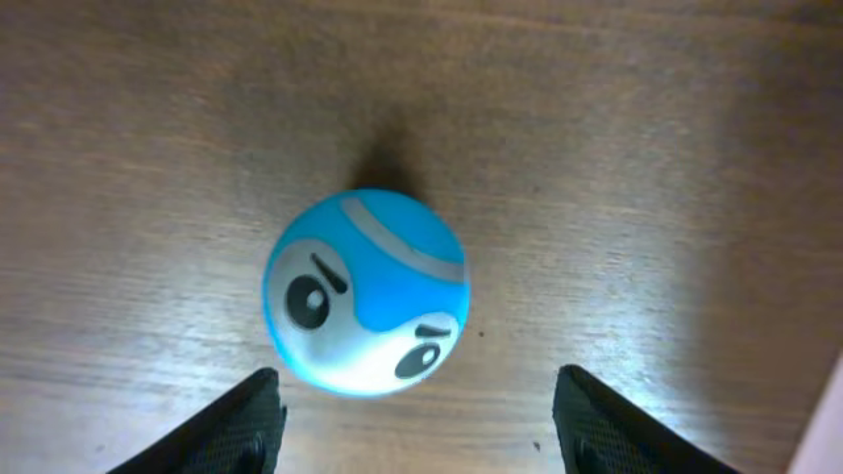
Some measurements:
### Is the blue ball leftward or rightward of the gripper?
left

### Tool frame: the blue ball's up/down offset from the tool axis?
up 1.6 centimeters

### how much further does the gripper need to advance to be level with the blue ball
1.3 centimeters

